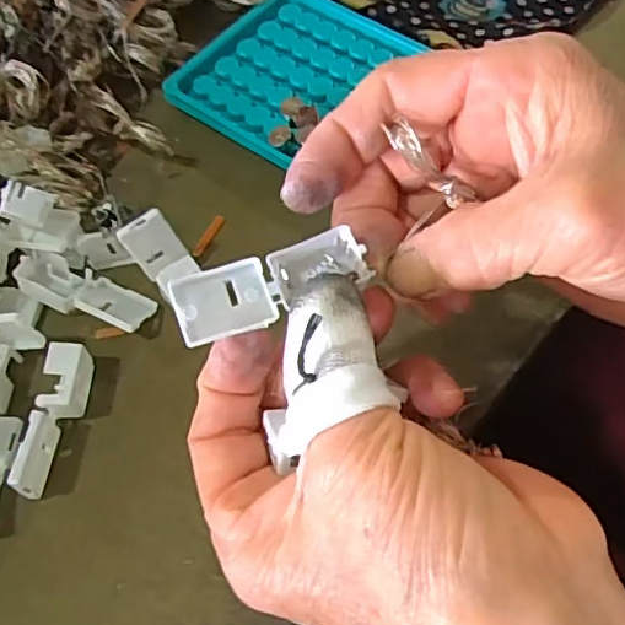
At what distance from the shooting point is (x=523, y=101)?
176 mm

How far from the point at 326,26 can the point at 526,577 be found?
28.5cm

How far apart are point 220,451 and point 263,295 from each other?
46 millimetres

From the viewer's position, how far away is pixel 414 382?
0.20 meters

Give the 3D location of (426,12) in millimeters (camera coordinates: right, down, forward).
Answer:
(58, -152, 347)

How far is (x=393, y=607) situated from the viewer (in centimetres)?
14.5

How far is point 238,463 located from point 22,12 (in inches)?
9.75

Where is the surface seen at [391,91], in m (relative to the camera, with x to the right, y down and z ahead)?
(0.022, -0.062, 0.192)

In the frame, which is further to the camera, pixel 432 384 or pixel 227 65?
pixel 227 65

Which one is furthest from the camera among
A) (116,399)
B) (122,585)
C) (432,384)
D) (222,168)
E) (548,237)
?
(222,168)

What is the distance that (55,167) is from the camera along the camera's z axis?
0.30 metres

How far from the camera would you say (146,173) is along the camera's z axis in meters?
0.32

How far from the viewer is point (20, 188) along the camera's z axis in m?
0.26

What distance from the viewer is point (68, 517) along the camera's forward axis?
241 millimetres

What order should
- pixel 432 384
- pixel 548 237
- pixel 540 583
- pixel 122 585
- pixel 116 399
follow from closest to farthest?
pixel 540 583 → pixel 548 237 → pixel 432 384 → pixel 122 585 → pixel 116 399

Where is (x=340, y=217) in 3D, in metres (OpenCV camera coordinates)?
(0.009, -0.029, 0.208)

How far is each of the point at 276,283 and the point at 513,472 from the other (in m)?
0.08

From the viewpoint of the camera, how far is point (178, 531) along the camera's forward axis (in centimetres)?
23.7

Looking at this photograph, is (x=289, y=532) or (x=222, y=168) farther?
(x=222, y=168)

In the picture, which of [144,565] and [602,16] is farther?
[602,16]

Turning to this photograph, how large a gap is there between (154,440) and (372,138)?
13.6 centimetres

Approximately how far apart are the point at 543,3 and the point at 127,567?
1.061ft

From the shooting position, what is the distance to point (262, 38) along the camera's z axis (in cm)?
34.4
